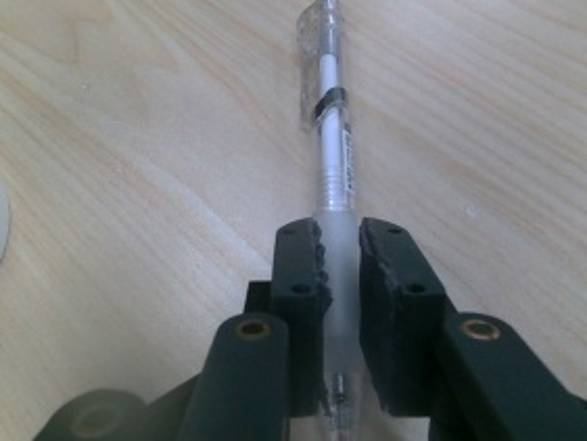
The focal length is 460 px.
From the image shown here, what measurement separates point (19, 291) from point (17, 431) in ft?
0.11

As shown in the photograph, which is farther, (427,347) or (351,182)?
(351,182)

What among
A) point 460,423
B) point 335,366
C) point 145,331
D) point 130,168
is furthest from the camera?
point 130,168

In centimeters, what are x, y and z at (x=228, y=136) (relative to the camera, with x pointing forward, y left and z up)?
(14.1, 2.0, 2.6)

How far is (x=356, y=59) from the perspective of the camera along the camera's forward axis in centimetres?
15.6

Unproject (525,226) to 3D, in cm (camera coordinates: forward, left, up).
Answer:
(12.1, -6.2, -0.2)

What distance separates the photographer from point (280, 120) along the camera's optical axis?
0.14 metres

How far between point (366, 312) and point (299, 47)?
10.8cm

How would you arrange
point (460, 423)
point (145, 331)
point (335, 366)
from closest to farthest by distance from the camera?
point (460, 423) → point (335, 366) → point (145, 331)

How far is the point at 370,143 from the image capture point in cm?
13.7

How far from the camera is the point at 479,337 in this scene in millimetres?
67

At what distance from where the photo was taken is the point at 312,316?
0.07 meters

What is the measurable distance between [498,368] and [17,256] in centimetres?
12.0

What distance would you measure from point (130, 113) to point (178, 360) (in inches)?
3.27

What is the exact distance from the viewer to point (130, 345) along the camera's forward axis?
108 millimetres

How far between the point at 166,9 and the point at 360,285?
0.459ft

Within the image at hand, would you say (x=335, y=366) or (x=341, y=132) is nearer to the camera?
(x=335, y=366)

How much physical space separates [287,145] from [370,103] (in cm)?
3.2

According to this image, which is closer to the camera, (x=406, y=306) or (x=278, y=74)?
(x=406, y=306)

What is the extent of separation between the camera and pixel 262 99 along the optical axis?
148 mm

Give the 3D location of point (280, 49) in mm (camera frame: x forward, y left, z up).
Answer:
(160, 4, 60)

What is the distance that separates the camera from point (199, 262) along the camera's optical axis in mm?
119

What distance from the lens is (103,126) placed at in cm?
14.5
